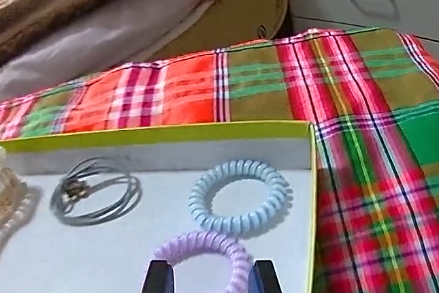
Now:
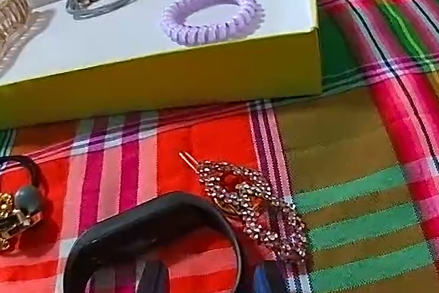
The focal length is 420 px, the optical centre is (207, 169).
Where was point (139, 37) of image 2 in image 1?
[123, 275]
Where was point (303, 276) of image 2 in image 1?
out of view
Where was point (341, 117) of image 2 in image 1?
out of view
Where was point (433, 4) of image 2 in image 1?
out of view
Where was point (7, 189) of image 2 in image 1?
out of view
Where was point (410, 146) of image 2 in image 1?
out of view
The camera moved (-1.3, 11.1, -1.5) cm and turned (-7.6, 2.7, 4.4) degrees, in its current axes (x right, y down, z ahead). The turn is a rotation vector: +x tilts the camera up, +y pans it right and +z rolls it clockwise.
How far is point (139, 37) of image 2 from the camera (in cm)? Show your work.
Match in image 1: (123, 275)
Lens distortion: too large to triangulate
Estimated depth: about 23.3 cm
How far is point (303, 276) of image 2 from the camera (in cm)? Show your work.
Match in image 1: out of view, so can't triangulate
Estimated depth: about 13.2 cm
